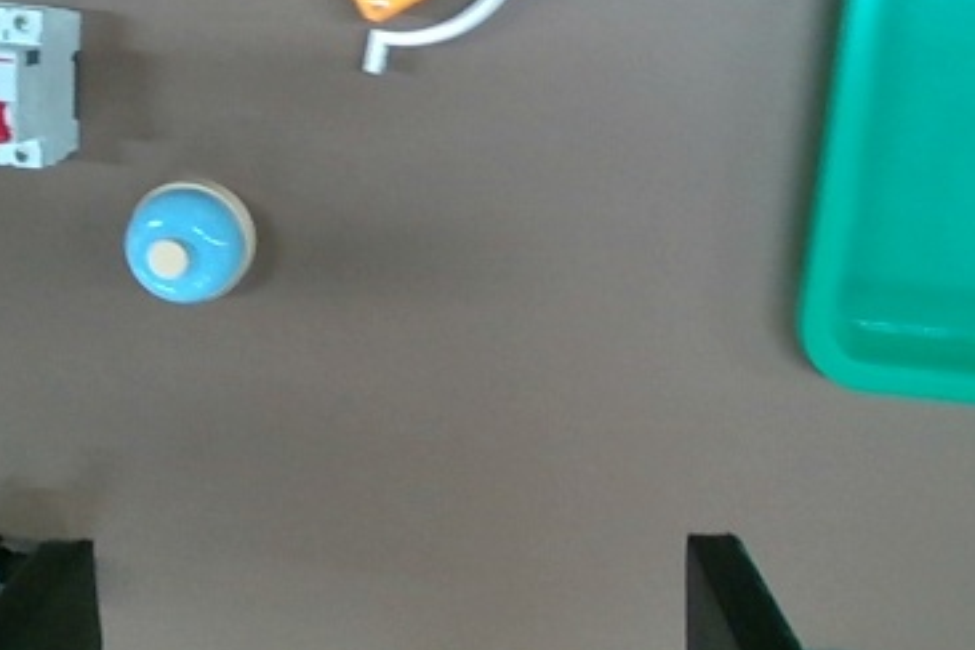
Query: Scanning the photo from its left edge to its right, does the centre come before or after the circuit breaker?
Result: After.
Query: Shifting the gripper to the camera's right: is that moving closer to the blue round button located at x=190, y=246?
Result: No.
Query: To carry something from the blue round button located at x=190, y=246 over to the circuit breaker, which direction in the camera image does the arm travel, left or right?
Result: Left.
